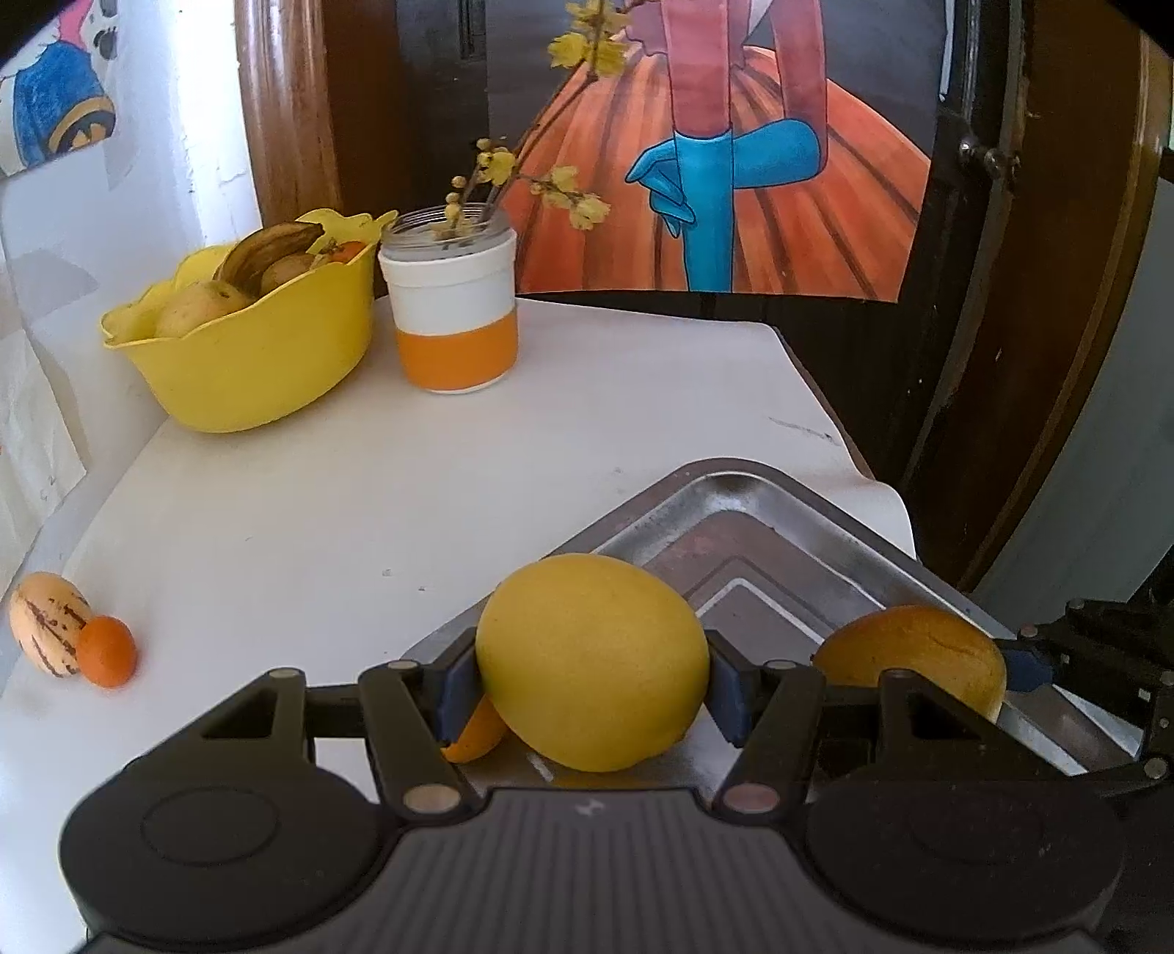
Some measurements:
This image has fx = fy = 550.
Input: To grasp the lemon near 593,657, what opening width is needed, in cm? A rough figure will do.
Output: roughly 6 centimeters
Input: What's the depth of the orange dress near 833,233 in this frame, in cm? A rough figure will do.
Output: 62 centimeters.
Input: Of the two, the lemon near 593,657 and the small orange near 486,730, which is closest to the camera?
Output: The lemon, by the look of it.
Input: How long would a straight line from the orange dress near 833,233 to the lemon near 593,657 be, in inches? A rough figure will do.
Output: My estimate is 29 inches.
